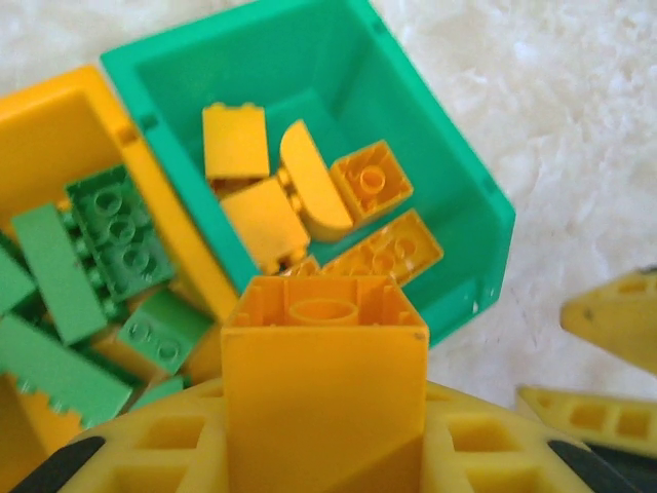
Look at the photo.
Loading items starting from the right side of the image, is the green brick at pixel (46, 367) loaded before or after the yellow-orange lego at pixel (371, 180)? -> after
Working up from the photo's lower edge, would the yellow-orange lego at pixel (371, 180) be met sooner than the green brick at pixel (46, 367)? -> no
To make the green brick at pixel (46, 367)'s bounding box enclose the yellow-orange lego at pixel (371, 180) as well, do you extend it on the left or right side? -> right
Compared with the yellow-orange lego at pixel (371, 180), does the green brick at pixel (46, 367) have more room between it and the photo's bottom edge? -> no
